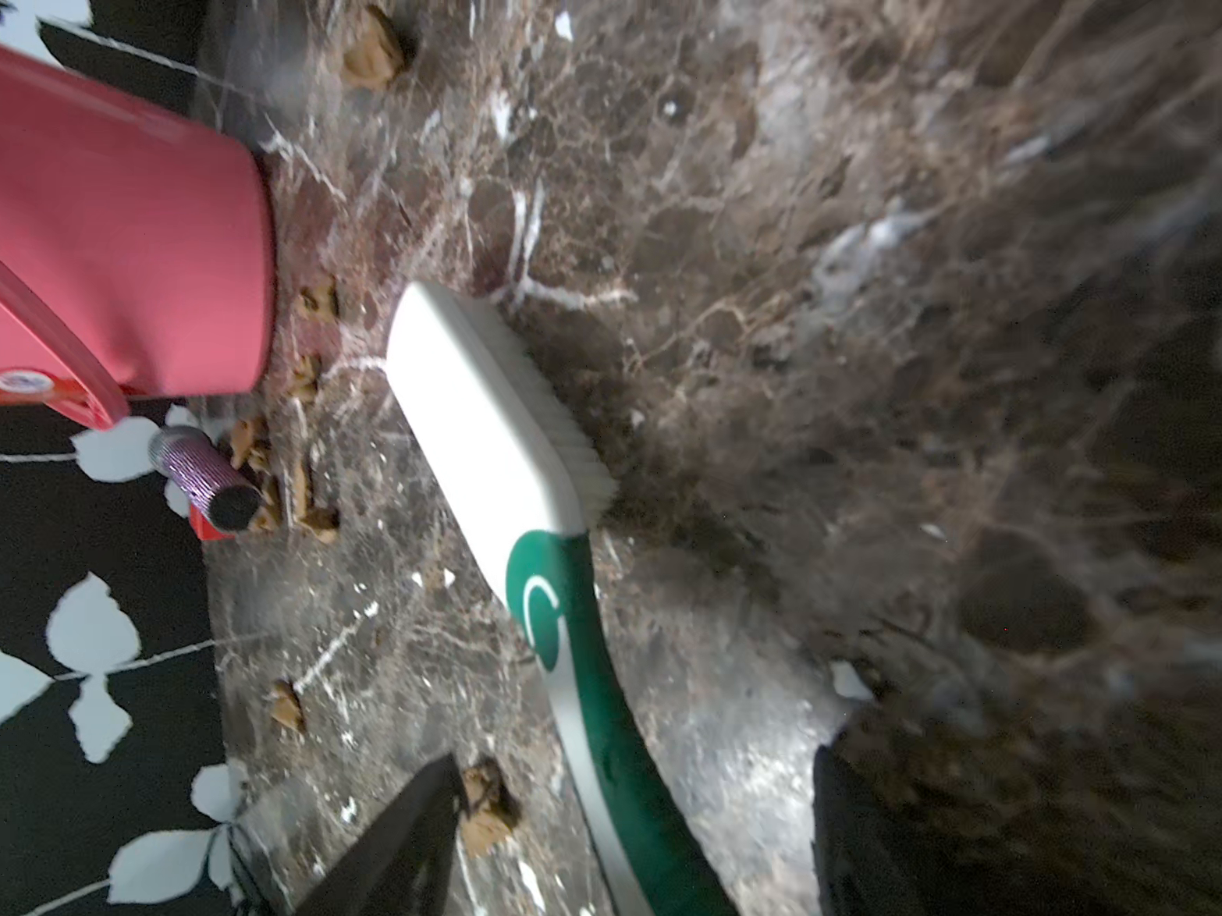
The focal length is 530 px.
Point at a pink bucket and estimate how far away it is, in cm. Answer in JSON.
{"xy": [89, 243], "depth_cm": 26.4}
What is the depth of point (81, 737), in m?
0.589
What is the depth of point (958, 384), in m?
0.079
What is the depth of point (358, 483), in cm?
25.7
